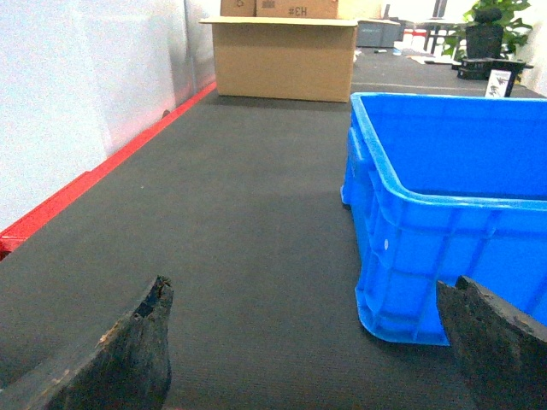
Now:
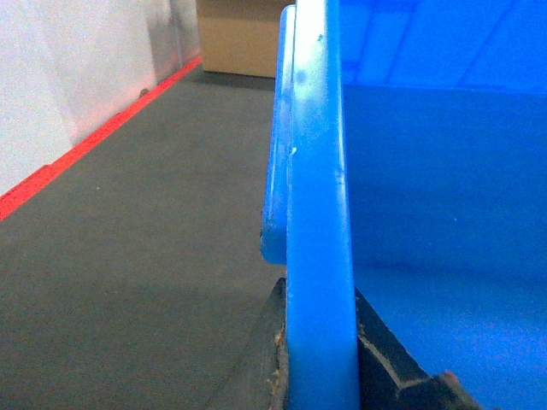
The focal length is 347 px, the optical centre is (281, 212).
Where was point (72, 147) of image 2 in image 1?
[108, 157]
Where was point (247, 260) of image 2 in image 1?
[294, 235]
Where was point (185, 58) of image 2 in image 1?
[199, 86]
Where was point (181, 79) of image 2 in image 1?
[200, 102]
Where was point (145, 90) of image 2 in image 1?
[167, 112]
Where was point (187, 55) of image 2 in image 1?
[201, 83]
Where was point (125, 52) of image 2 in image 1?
[151, 77]
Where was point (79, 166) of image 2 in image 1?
[118, 172]
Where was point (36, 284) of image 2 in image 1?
[100, 262]
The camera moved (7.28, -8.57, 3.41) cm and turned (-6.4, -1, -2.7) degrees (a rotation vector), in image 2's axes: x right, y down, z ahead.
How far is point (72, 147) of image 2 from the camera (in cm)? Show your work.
Match in image 1: (108, 157)
Lens distortion: small
With the camera's turn undone = (108, 157) rotated by (6.4, 1, 2.7) degrees = (115, 109)
Shift in x = 115 - 72 = 43 px
Pixels from centre = 115 - 281 = -166 px
Depth = (focal length · move right - pixels from centre · move ahead) / shift = (347 · 7.28 - (-166) · 3.41) / 43 = (2526.16 - (-566.06)) / 43 = 3092.22 / 43 = 71.9 cm
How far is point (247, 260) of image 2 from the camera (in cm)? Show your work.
Match in image 1: (294, 235)
Lens distortion: small
With the camera's turn undone = (294, 235) rotated by (6.4, 1, 2.7) degrees = (300, 197)
Shift in y = 197 - 260 = -63 px
Pixels from centre = 197 - 212 = -15 px
Depth = (focal length · move down - pixels from centre · move ahead) / shift = (347 · (-8.57) - (-15) · 3.41) / (-63) = (-2973.79 - (-51.15)) / (-63) = -2922.64 / (-63) = 46.4 cm
